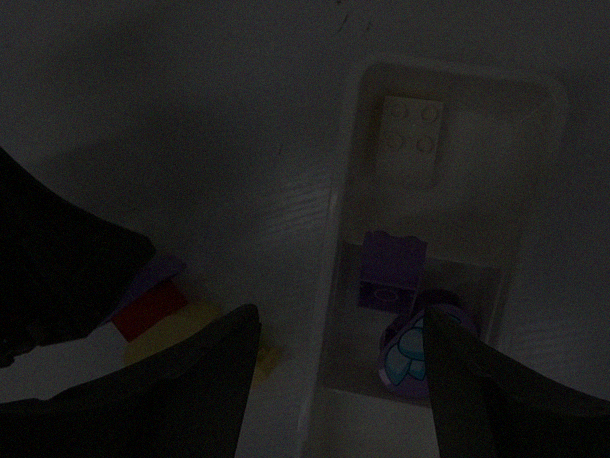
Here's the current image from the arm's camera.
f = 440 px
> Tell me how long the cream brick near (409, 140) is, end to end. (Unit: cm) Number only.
4.8
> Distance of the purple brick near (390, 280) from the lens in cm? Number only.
22.1
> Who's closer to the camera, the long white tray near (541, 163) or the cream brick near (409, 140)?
long white tray
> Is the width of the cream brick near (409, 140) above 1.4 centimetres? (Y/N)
Y
